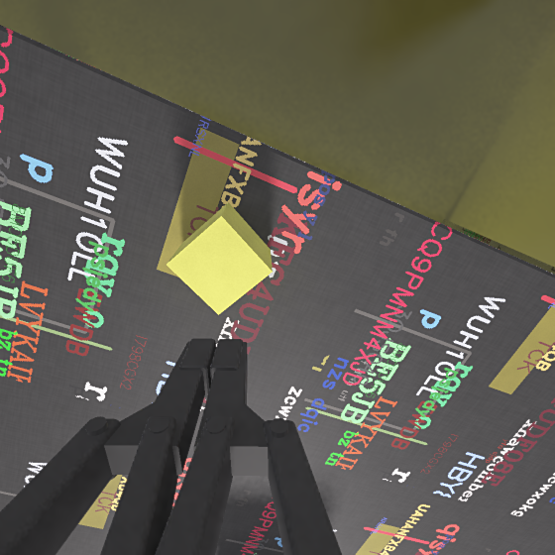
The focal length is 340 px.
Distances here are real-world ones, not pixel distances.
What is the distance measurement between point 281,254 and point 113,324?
0.122 meters

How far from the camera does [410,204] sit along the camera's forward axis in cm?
112.2

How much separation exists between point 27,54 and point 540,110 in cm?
132.5

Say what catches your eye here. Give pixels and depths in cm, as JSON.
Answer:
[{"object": "cube", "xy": [222, 260], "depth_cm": 17.2}]

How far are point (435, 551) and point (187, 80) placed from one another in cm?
111.5

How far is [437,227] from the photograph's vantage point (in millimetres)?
211

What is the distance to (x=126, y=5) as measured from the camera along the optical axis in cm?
88.8

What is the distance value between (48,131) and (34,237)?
0.204 ft

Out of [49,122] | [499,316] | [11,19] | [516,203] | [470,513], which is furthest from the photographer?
[516,203]

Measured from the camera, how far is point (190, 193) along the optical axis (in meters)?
0.196

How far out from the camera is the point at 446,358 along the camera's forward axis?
9.80 inches

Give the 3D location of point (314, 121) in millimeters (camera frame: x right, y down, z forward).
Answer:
(111, -467, 1013)

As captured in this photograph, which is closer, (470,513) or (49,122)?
(49,122)

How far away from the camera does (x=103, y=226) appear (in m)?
0.201

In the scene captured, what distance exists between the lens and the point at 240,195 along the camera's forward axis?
19.8 cm

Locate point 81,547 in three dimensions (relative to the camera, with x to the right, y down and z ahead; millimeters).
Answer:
(-180, 248, 311)

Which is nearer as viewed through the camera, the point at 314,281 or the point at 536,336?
the point at 314,281

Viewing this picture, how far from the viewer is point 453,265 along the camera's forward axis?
22.1 centimetres
